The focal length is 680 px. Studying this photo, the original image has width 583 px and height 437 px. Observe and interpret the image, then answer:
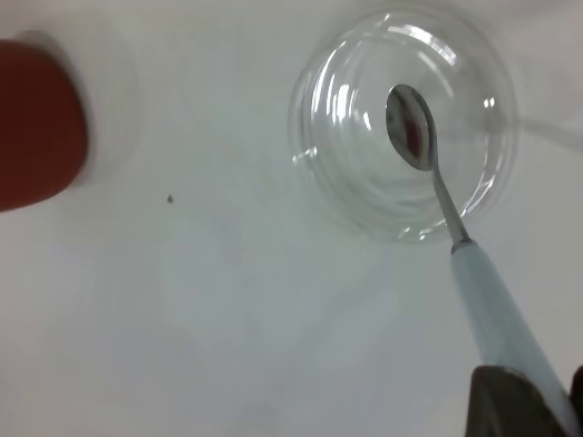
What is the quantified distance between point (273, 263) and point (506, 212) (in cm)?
11.9

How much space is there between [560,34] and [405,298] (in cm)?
11.8

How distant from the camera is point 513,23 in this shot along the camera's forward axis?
223mm

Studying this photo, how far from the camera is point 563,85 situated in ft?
0.72

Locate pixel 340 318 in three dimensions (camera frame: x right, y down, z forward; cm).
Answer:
(2.2, 4.6, 30.8)

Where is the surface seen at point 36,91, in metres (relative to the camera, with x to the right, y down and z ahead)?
(-0.133, -0.066, 0.354)

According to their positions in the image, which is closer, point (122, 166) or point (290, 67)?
point (290, 67)

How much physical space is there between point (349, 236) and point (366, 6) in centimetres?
9.4

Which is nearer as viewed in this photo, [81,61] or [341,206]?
[341,206]

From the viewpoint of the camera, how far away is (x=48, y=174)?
36.7cm

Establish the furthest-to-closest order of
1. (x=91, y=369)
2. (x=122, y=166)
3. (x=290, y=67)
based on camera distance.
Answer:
(x=91, y=369) > (x=122, y=166) > (x=290, y=67)

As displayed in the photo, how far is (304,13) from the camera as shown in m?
0.27

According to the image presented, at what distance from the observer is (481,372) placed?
0.12m

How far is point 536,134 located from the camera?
22.9 centimetres

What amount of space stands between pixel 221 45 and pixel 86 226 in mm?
168

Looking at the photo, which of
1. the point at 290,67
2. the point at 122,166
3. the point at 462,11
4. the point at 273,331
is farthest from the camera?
the point at 122,166

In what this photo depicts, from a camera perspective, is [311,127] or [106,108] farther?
[106,108]

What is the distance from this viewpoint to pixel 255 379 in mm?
359

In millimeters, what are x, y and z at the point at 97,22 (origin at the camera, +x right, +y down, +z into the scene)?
(-99, -100, 347)

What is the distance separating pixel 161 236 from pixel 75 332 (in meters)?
0.14

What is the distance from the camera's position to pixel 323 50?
0.884ft

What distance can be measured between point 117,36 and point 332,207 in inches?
5.71

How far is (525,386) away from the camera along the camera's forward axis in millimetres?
114
